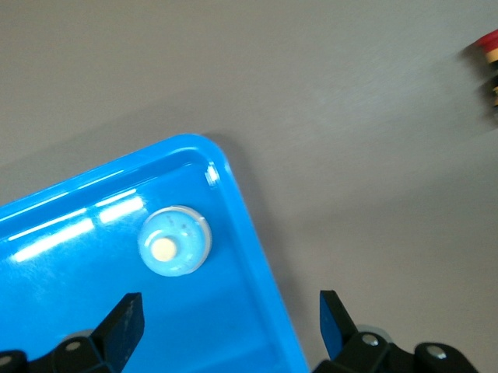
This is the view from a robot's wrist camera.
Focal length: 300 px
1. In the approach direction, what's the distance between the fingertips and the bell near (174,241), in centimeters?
Around 9.2 cm forward.
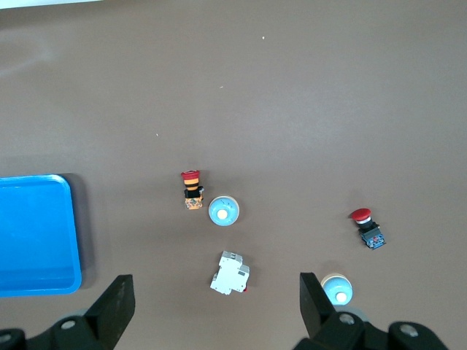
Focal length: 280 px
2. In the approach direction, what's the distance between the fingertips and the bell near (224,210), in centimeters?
Around 40.5 cm forward.
